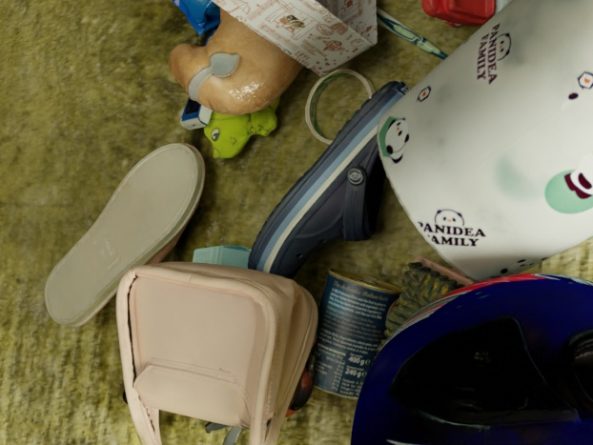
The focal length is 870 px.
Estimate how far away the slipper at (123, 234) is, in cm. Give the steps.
Opposite edges: (196, 148), (59, 324)
Physical size across the line of sight ~ 26.7 cm
Size in the image = sqrt((196 - 59)**2 + (324 - 148)**2) = 223 px
Distance = focal length * physical size / size in the image = 870 * 26.7 / 223 = 104.2 cm
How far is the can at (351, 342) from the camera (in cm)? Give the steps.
Opposite edges: (366, 276), (331, 394)
Physical size across the line of sight ~ 12.1 cm
Size in the image = sqrt((366 - 331)**2 + (394 - 276)**2) = 123 px
Distance = focal length * physical size / size in the image = 870 * 12.1 / 123 = 85.6 cm
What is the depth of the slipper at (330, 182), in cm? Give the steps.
Opposite edges: (405, 84), (250, 268)
Physical size across the line of sight ~ 24.6 cm
Size in the image = sqrt((405 - 250)**2 + (268 - 84)**2) = 241 px
Distance = focal length * physical size / size in the image = 870 * 24.6 / 241 = 88.8 cm
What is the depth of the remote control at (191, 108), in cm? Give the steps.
Opposite edges: (210, 31), (186, 130)
Physical size across the line of sight ~ 12.1 cm
Size in the image = sqrt((210 - 186)**2 + (130 - 31)**2) = 102 px
Distance = focal length * physical size / size in the image = 870 * 12.1 / 102 = 103.2 cm
